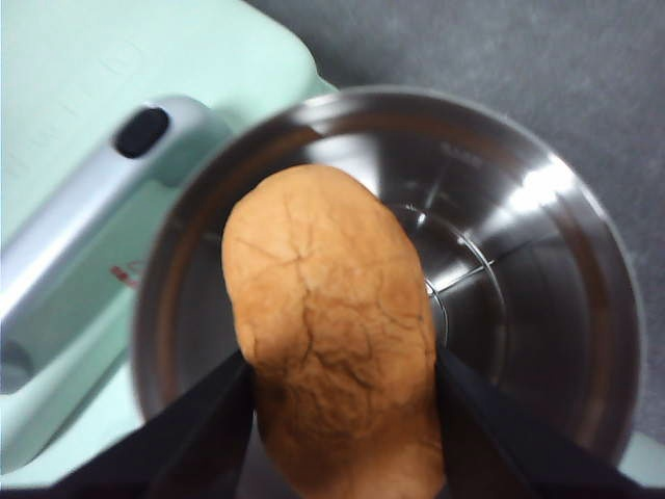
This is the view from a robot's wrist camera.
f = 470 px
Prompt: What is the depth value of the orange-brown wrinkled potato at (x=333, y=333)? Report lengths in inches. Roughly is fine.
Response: 4 inches.

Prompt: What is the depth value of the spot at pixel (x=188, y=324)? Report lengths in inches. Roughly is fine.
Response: 6 inches.

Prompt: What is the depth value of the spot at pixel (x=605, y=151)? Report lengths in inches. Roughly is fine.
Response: 12 inches.

